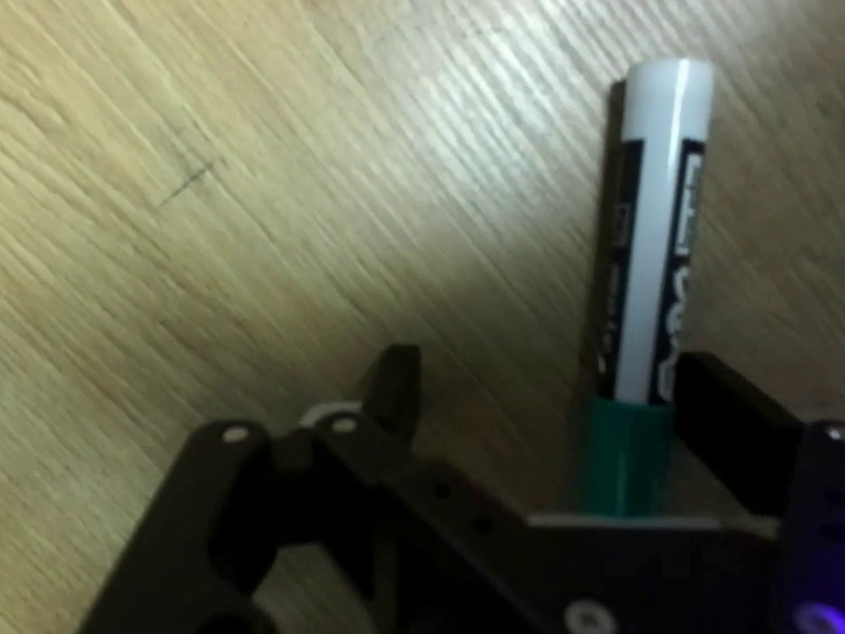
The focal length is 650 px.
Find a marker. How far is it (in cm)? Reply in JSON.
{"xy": [668, 95], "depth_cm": 14.2}
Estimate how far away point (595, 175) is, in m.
0.158
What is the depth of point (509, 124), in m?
0.157
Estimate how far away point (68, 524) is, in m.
0.172
